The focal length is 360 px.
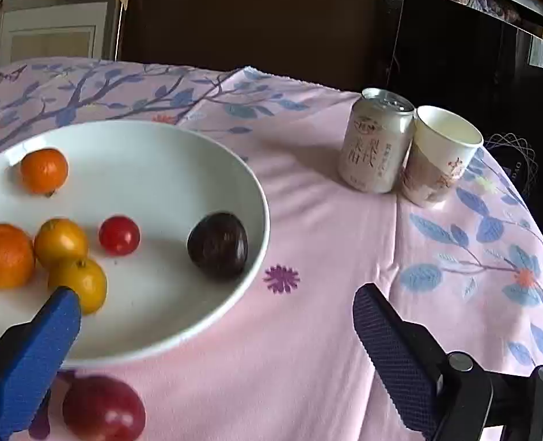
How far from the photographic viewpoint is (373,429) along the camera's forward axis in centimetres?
17.5

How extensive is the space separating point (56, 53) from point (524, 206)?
135.1 cm

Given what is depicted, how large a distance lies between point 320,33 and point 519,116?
68.6 centimetres

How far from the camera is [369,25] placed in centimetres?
91.0

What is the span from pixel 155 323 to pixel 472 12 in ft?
3.470

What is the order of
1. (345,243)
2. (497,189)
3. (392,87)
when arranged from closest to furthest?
(345,243) < (497,189) < (392,87)

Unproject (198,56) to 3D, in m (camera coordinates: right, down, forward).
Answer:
(-0.221, -0.524, 1.030)

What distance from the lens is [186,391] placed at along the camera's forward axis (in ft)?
0.591

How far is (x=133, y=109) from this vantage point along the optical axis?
0.408 m

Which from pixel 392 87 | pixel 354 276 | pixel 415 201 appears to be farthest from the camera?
pixel 392 87

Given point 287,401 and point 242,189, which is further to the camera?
point 242,189

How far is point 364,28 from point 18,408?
1106 millimetres

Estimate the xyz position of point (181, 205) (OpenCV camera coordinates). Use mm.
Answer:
(-74, -12, 284)

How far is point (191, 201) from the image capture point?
28.7 cm

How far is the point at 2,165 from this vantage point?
0.250 meters

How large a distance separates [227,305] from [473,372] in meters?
0.139

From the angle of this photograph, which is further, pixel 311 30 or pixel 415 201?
pixel 311 30

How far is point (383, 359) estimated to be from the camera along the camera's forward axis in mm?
95

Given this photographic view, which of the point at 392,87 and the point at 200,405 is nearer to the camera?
the point at 200,405

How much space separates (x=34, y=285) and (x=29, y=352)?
6.31 inches

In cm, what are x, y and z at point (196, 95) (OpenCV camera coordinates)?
(-9.6, -16.4, 44.0)

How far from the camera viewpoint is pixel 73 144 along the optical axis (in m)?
0.299

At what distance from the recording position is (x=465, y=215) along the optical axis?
328 millimetres
